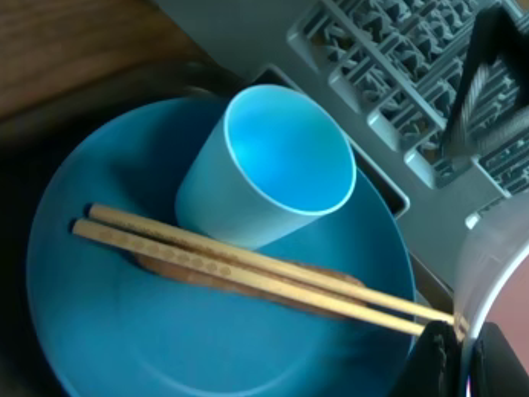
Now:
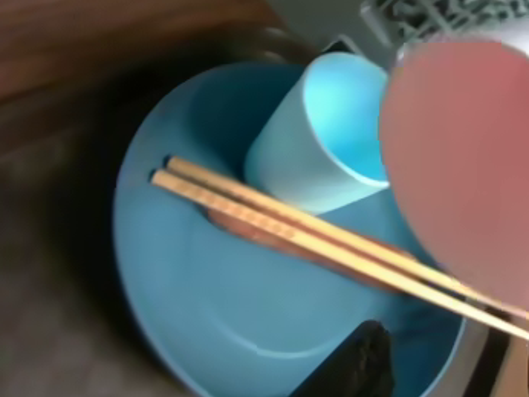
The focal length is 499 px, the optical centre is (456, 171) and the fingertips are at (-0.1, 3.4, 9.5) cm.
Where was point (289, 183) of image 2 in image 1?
[221, 221]
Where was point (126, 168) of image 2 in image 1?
[39, 220]
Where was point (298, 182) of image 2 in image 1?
[230, 219]
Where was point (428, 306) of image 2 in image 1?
[378, 329]
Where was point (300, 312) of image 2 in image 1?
[244, 349]
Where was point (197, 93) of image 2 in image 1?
[118, 136]
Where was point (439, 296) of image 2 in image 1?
[388, 318]
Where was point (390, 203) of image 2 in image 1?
[332, 229]
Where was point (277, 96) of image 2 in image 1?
[204, 133]
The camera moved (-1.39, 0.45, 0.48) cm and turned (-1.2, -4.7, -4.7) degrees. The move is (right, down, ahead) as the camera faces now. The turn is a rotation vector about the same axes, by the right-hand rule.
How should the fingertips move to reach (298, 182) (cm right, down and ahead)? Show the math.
Match in image 1: (230, 219)
Lens distortion: small
Without the rotation = (230, 219) rotated by (1.2, 4.7, 4.7) degrees = (275, 191)
Shift in x = 275 − 298 = -23 px
Pixels from centre = 275 − 456 = -181 px
Depth = (focal length × move right − pixels from centre × move ahead) / shift = (499 × (-1.39) − (-181) × 0.48) / (-23) = (-693.61 − (-86.88)) / (-23) = -606.73 / (-23) = 26.4 cm
Right of the camera = (x − centre x) × depth / focal length = (298 − 456) × 26.4 / 499 = -8.4 cm
Down from the camera = (y − centre y) × depth / focal length = (182 − 171) × 26.4 / 499 = 0.6 cm
Offset = (right, down, depth) − fingertips = (-8.4, 0.6, 26.4) − (-0.1, 3.4, 9.5) = (-8.3, -2.8, 16.9) cm
Would closing now pinch that exact spot? no
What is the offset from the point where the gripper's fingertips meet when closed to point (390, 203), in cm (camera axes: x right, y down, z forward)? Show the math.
Match in image 1: (332, 229)
Lens distortion: small
Without the rotation = (332, 229) rotated by (1.2, 4.7, 4.7) degrees = (371, 209)
Shift in x = 371 − 390 = -19 px
Pixels from centre = 371 − 456 = -85 px
Depth = (focal length × move right − pixels from centre × move ahead) / shift = (499 × (-1.39) − (-85) × 0.48) / (-19) = (-693.61 − (-40.8)) / (-19) = -652.81 / (-19) = 34.4 cm
Right of the camera = (x − centre x) × depth / focal length = (390 − 456) × 34.4 / 499 = -4.5 cm
Down from the camera = (y − centre y) × depth / focal length = (203 − 171) × 34.4 / 499 = 2.2 cm
Offset = (right, down, depth) − fingertips = (-4.5, 2.2, 34.4) − (-0.1, 3.4, 9.5) = (-4.4, -1.2, 24.9) cm
Would closing now pinch that exact spot? no
